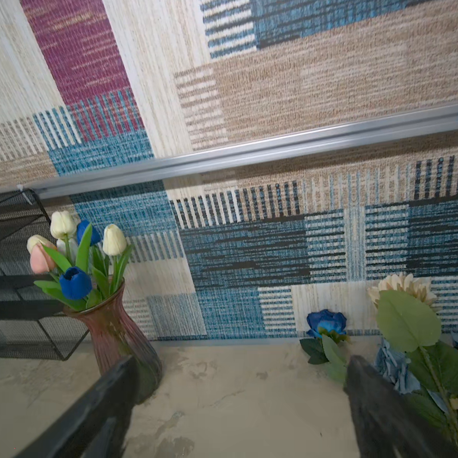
the tulips at (76,253) left/right of gripper: left
